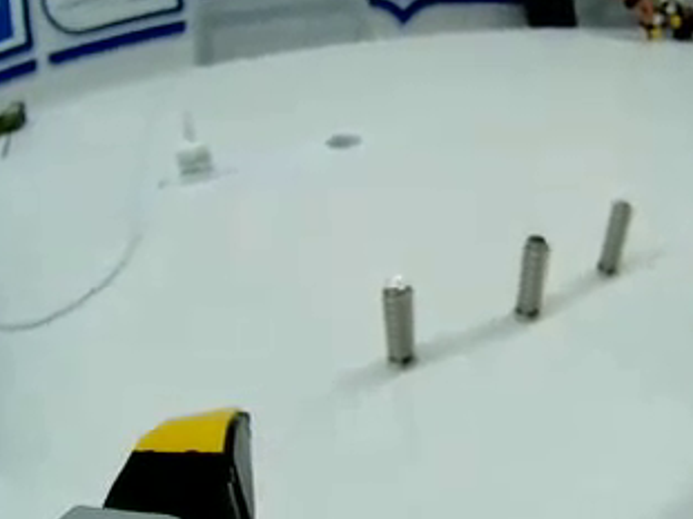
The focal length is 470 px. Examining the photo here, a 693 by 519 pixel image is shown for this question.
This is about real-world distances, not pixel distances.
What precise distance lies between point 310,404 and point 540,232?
0.741ft

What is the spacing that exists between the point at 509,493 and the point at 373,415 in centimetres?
8.1

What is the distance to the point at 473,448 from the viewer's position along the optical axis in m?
0.215

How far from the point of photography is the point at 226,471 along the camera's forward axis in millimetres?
89

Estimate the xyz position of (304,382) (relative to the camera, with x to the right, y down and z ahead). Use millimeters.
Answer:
(-27, 70, 266)

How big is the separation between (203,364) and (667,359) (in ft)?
0.921

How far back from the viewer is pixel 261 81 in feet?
2.643

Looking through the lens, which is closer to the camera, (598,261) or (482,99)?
(598,261)

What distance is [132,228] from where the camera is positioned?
0.420 meters

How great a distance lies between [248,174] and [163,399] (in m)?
0.281

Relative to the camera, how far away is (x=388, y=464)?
0.711 feet

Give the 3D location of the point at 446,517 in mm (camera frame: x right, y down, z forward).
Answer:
(36, 118, 189)

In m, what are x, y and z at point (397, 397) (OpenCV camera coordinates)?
(0.025, 0.075, 0.249)

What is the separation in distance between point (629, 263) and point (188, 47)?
210.8cm

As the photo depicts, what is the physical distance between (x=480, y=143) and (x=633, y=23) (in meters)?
1.322

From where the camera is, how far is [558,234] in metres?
0.349

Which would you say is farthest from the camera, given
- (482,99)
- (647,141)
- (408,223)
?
(482,99)

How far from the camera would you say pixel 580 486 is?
185 millimetres

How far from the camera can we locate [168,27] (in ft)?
6.055

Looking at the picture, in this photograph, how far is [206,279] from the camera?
35.0 centimetres

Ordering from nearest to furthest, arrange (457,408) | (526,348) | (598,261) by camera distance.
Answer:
(457,408) < (526,348) < (598,261)

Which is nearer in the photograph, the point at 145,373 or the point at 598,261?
the point at 145,373

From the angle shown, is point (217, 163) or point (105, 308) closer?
point (105, 308)
